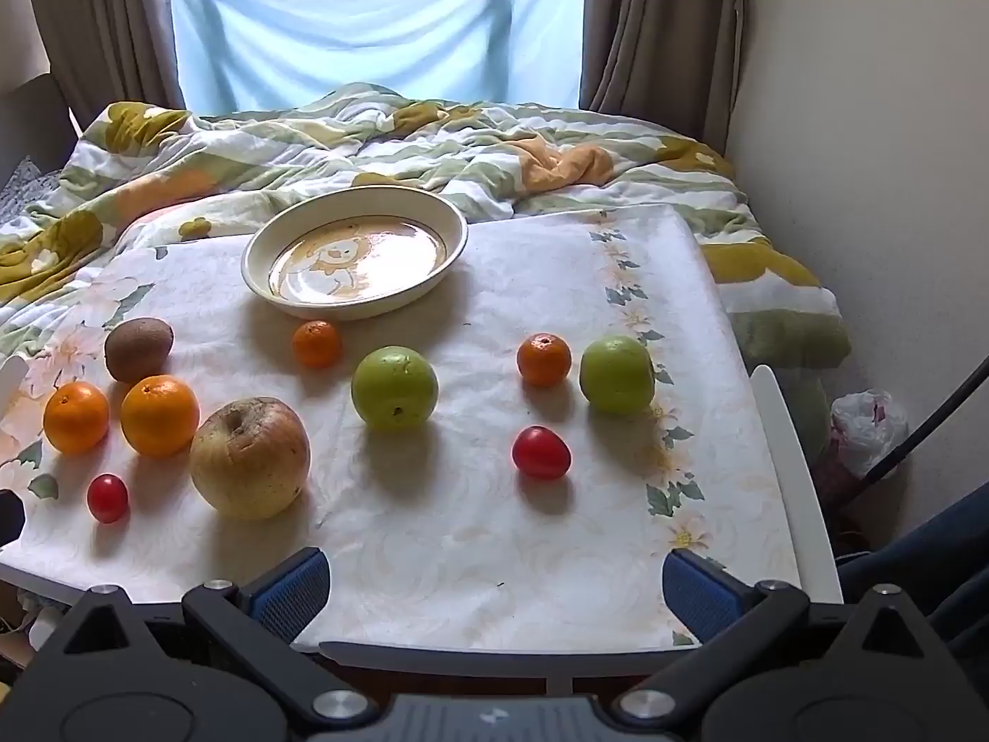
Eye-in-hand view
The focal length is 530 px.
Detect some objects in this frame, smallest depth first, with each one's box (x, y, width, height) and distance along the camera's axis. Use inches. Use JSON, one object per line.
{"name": "large yellow-red apple", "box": [189, 397, 121, 123], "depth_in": 9.8}
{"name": "red cherry tomato", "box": [86, 474, 42, 50], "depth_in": 10.6}
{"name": "orange fruit", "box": [119, 375, 81, 83], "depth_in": 11.4}
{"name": "orange fruit", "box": [43, 381, 67, 74], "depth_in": 11.4}
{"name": "green apple", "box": [351, 346, 87, 84], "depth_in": 11.8}
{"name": "red cherry tomato", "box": [512, 426, 60, 54], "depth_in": 11.8}
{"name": "green apple", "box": [579, 335, 76, 79], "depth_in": 12.5}
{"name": "brown kiwi", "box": [105, 317, 69, 68], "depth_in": 13.3}
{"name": "orange fruit", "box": [517, 333, 55, 54], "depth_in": 13.5}
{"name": "orange fruit", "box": [292, 321, 50, 48], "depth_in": 13.8}
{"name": "white round bowl", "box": [241, 185, 226, 136], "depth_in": 18.1}
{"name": "white plastic bag", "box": [831, 390, 78, 88], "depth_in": 26.7}

